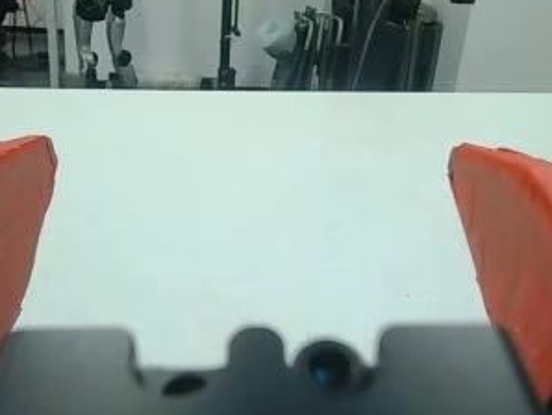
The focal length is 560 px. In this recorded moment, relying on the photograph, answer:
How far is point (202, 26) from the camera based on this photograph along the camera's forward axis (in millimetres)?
2964

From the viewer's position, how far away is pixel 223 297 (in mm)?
275

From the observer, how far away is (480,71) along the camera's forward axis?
2.623 m

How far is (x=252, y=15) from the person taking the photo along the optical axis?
2961mm

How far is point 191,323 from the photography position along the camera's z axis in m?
0.252

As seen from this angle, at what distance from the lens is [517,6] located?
2.525 m

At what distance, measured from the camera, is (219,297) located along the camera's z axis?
0.898 feet

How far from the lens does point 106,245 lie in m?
0.311

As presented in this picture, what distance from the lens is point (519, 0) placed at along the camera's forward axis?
2.518 m
